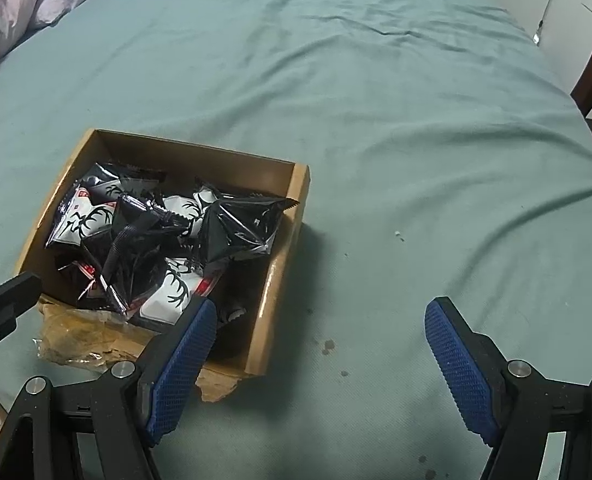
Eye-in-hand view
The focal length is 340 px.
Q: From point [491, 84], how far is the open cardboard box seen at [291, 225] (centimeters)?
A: Approx. 38.8 cm.
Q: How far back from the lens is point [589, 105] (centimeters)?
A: Approx. 42.7 cm.
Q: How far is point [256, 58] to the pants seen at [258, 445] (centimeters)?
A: Not visible.
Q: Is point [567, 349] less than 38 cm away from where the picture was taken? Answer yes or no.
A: Yes.
